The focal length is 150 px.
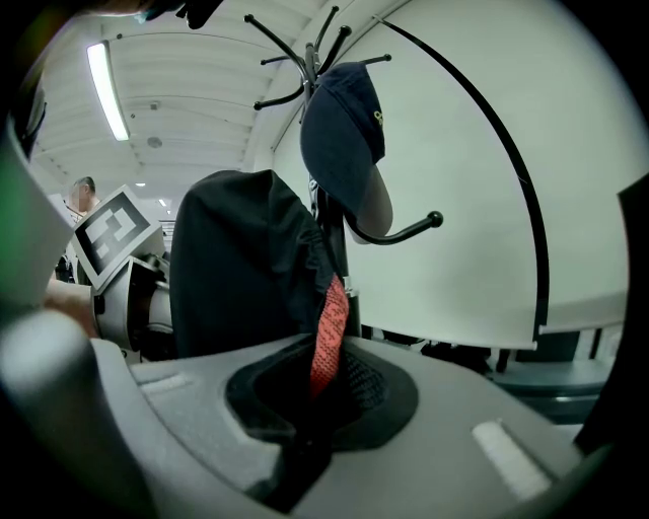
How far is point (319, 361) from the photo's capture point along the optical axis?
82mm

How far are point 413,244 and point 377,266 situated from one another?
0.16 m

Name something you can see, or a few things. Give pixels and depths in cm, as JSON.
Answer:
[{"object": "bare hook", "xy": [435, 218], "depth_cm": 15.8}]

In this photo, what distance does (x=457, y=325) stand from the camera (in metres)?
0.32

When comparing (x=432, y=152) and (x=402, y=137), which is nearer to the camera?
(x=432, y=152)

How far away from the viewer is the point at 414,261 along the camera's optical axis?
1.455 ft

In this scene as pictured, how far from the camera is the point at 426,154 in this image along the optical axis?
379 millimetres

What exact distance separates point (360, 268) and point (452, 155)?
1.685 feet

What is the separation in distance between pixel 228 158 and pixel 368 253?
280.6 centimetres

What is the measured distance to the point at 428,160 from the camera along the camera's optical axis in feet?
1.24

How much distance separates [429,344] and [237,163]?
130.67 inches

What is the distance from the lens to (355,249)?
0.65 meters

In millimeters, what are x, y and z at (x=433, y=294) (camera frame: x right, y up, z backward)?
(317, -106, -392)

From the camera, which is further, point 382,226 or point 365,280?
point 365,280

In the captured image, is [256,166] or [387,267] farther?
[256,166]

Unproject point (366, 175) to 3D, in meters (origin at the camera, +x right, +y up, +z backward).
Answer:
(0.044, 0.090, -0.151)

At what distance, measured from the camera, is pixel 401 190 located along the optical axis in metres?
0.47

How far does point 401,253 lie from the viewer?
481mm
